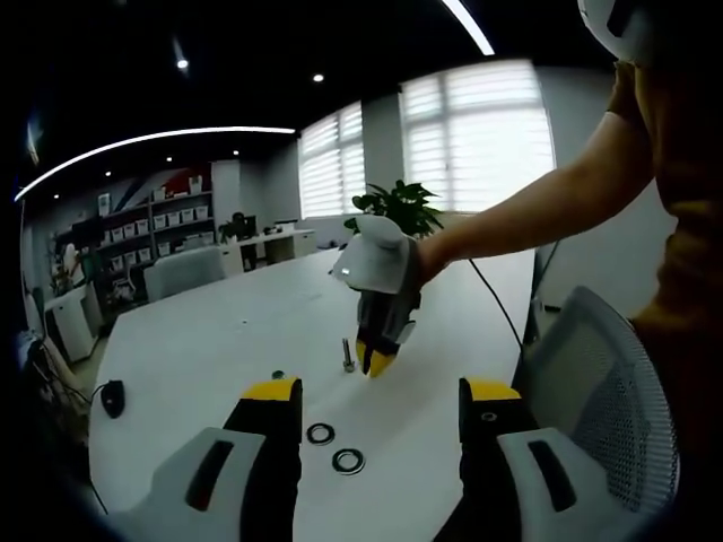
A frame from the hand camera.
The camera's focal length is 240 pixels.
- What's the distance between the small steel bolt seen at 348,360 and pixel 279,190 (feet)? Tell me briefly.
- Looks like 16.8 ft.
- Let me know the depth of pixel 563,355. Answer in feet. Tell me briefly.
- Close to 0.8 ft.
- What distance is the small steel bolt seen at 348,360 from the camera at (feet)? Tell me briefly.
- Close to 1.2 ft.
